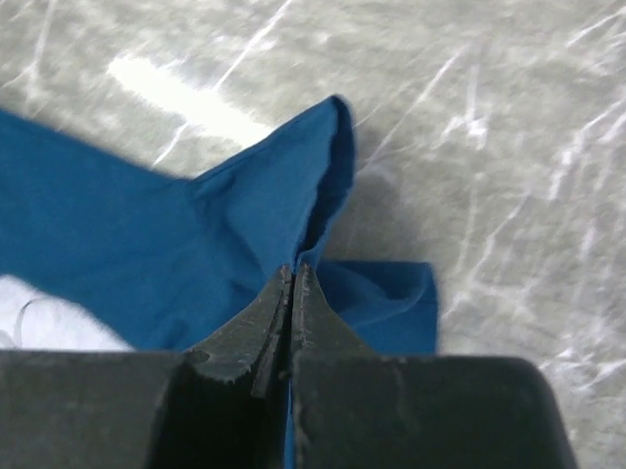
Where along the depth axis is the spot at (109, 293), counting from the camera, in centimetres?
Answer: 32.4 centimetres, roughly.
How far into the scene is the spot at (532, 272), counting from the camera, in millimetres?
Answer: It's 283 millimetres away.
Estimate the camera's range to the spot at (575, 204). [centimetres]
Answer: Close to 27.7 centimetres.
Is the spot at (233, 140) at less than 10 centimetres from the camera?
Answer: no
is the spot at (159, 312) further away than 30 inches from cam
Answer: no
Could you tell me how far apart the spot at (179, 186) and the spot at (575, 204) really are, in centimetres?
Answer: Close to 26.3 centimetres.
